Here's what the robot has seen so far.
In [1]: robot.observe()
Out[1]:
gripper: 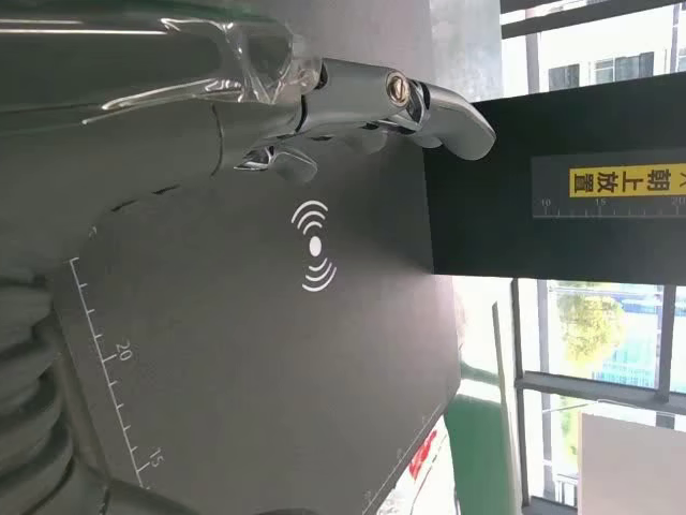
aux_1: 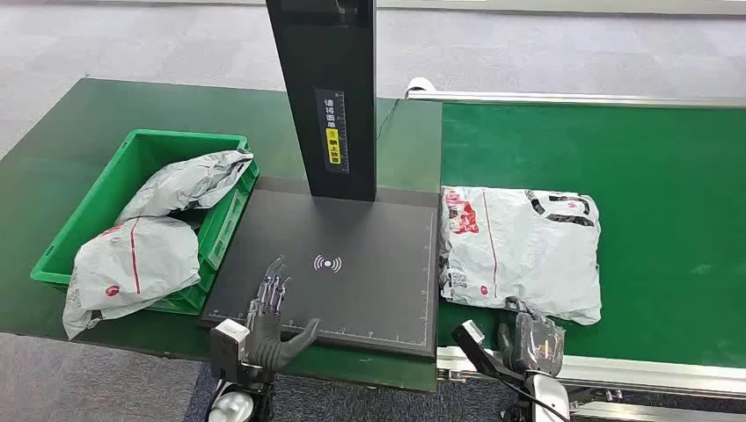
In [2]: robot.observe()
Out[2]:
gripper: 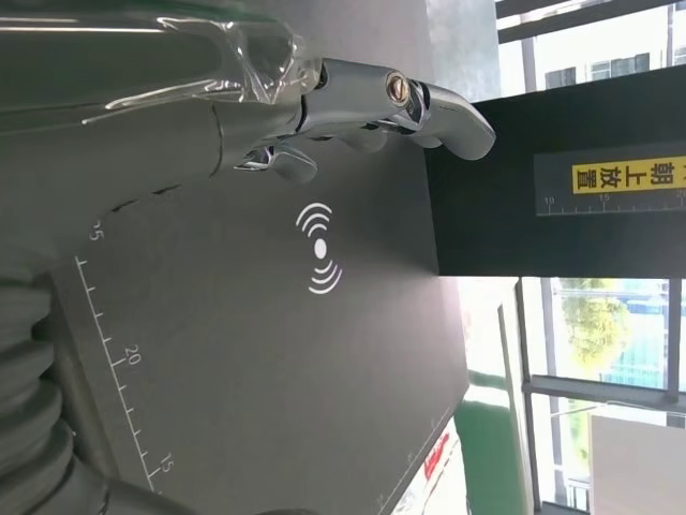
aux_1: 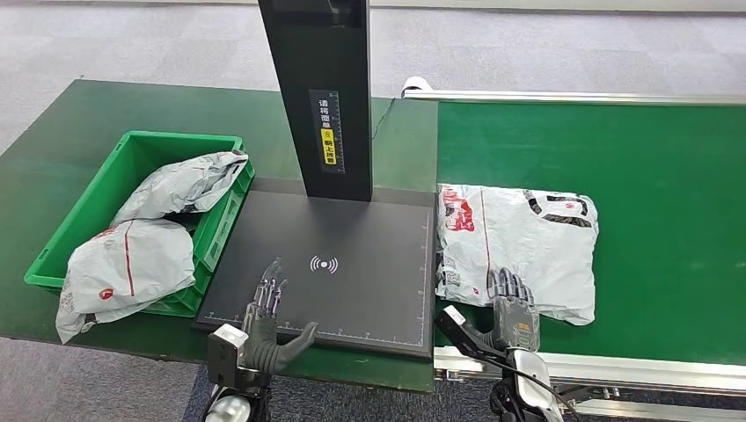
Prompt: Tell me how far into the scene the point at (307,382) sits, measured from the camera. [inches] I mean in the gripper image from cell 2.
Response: 11

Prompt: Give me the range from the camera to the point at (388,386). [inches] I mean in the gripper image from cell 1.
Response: 14

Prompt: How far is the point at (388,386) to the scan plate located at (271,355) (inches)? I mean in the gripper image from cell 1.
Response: 6

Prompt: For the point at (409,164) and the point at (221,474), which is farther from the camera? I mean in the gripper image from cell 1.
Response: point at (409,164)

